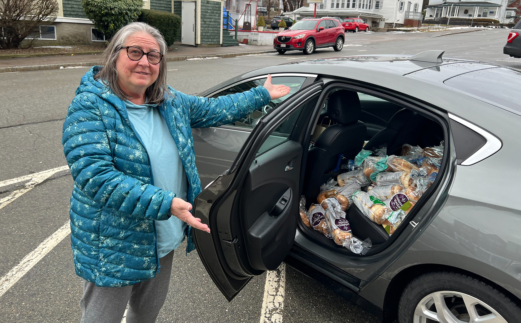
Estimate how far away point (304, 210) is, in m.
2.693
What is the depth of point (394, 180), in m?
2.572
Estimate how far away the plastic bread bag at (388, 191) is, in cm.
249.4
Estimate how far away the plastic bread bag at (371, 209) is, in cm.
245.5
